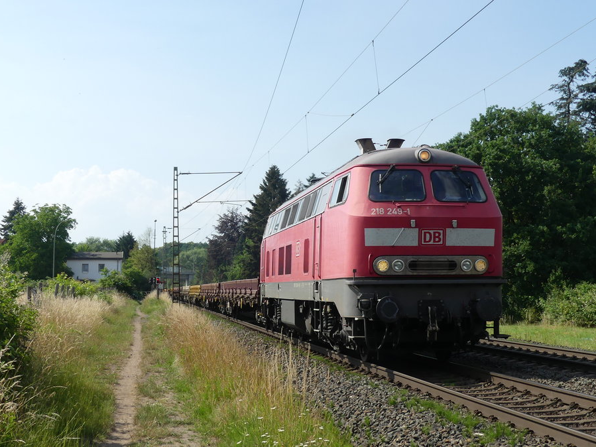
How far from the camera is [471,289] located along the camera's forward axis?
10110 millimetres

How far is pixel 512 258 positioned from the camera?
31879 millimetres

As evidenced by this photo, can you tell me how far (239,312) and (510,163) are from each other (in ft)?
50.2

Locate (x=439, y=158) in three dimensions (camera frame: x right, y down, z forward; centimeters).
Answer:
(234, -107, 1079)

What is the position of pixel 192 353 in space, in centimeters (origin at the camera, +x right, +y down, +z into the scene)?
(-198, 245, 1246)

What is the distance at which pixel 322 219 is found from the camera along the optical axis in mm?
11789

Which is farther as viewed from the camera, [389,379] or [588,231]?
[588,231]

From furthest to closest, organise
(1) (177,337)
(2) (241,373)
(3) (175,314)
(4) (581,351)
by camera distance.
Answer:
1. (3) (175,314)
2. (1) (177,337)
3. (4) (581,351)
4. (2) (241,373)

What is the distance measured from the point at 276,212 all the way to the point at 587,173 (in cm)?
2109

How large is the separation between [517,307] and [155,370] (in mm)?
20403

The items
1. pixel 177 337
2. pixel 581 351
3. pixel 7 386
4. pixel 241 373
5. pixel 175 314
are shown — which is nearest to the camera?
pixel 7 386

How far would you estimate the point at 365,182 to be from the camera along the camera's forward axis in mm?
10424

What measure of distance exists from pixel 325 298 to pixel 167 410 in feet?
11.5

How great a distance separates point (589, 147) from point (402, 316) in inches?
1183

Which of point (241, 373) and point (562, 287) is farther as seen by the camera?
point (562, 287)

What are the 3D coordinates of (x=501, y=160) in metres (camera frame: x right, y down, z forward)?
(10.07, -3.13, 32.12)

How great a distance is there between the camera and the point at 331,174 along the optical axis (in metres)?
12.2

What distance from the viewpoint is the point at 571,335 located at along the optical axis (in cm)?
1773

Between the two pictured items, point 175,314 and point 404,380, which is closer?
point 404,380

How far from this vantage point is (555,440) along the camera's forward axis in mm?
6117

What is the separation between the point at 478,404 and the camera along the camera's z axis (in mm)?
7501

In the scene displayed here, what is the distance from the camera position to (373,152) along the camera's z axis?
11.3 m

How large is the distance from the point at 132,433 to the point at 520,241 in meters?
27.1
